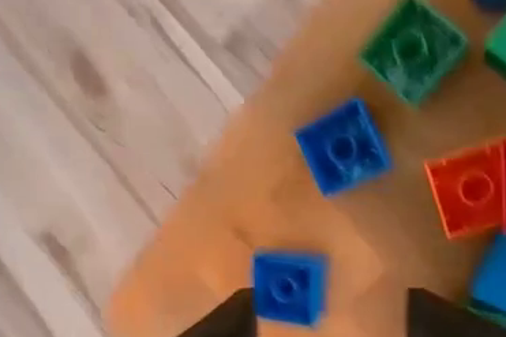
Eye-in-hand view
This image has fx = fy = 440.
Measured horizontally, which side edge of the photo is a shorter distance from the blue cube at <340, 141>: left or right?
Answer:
Right.
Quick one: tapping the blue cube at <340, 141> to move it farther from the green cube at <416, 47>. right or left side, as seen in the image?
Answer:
Right.
